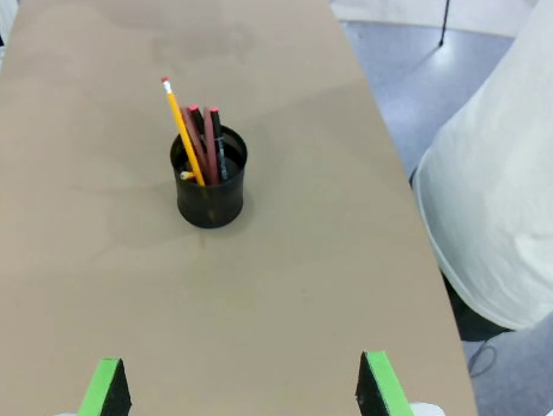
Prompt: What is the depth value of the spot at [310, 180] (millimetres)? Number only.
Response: 571

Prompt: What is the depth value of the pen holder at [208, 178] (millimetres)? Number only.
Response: 488

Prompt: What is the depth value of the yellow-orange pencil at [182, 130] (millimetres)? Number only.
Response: 444

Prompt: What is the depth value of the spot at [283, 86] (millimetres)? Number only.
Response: 649

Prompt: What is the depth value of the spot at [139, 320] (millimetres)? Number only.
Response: 456

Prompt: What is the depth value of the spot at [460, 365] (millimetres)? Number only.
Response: 473

